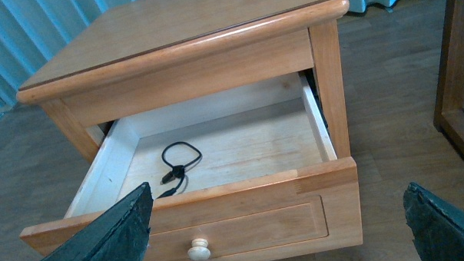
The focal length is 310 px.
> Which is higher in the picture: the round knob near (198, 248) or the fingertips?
The fingertips.
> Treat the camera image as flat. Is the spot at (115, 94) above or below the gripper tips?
Above.
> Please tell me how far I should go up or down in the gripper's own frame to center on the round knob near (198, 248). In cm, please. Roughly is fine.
Down 22 centimetres.
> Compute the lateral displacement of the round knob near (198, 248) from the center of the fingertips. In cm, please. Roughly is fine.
Left 6 centimetres.
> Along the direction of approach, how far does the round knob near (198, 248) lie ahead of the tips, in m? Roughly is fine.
Around 0.14 metres.
